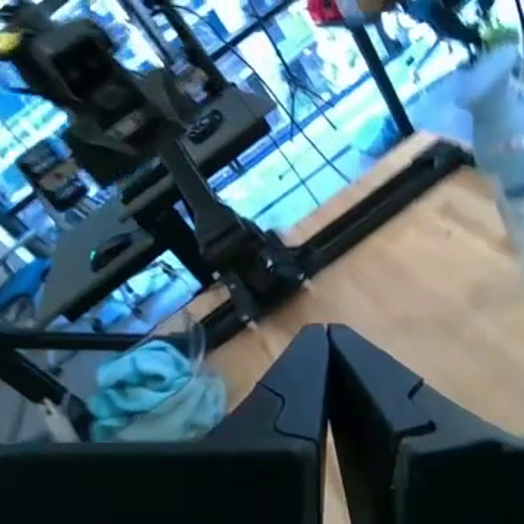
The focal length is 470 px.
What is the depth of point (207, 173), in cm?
111.4
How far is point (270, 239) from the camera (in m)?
0.82
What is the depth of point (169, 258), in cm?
117.0
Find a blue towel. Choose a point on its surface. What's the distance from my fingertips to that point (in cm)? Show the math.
Where the fingertips would meet: at (331, 342), depth ≈ 10.9 cm
Blue towel: at (157, 402), depth ≈ 57.4 cm
Ahead = object depth − fingertip depth = 57.4 − 10.9 = 46.5 cm
Right of the fingertips ≈ -16.6 cm
Down from the fingertips ≈ 15.2 cm
Distance = √(ahead² + right² + down²) = √(46.5² + (-16.6)² + 15.2²) = 51.7 cm
